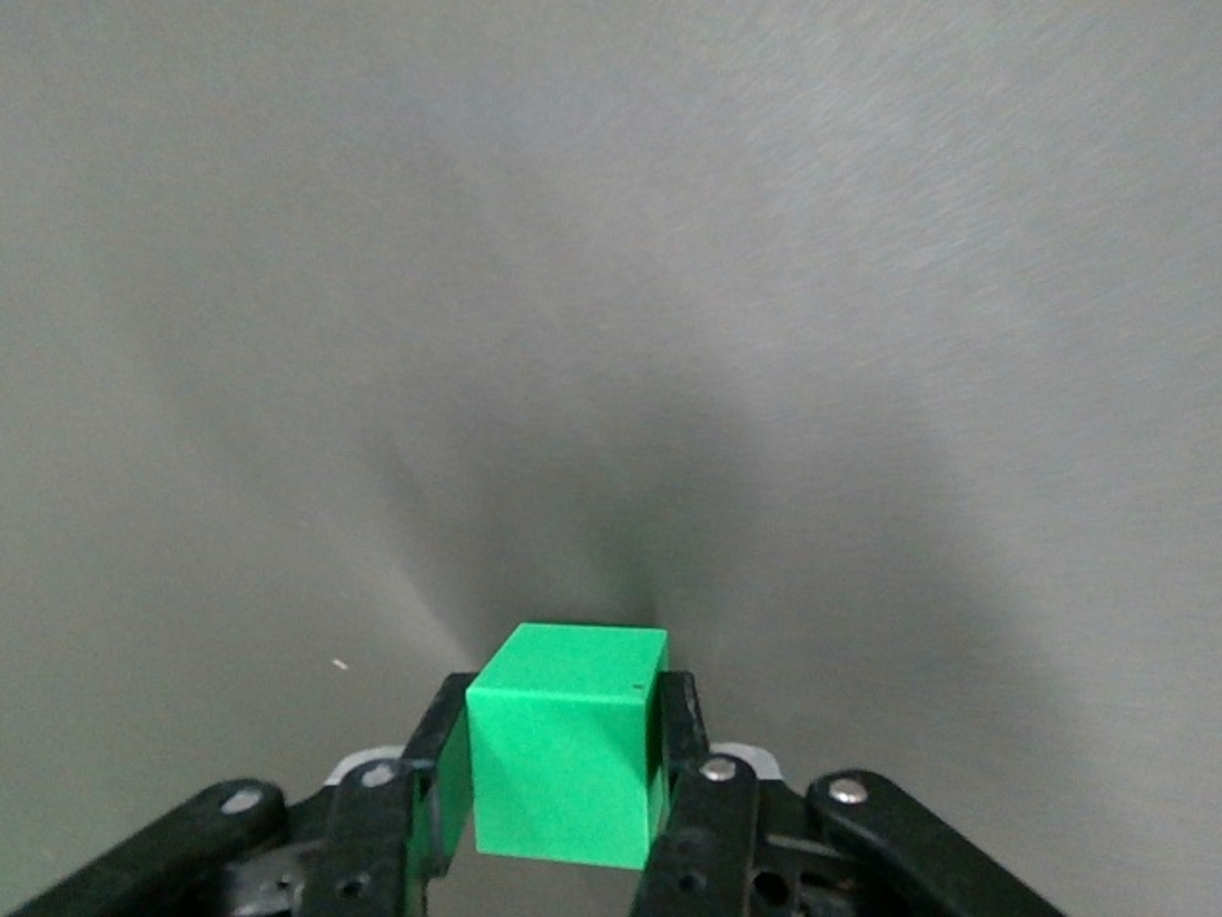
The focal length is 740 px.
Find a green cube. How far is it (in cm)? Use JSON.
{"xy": [566, 753], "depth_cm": 13.5}
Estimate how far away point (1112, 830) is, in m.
0.155
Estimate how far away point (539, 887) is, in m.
0.195
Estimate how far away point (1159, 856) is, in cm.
15.3
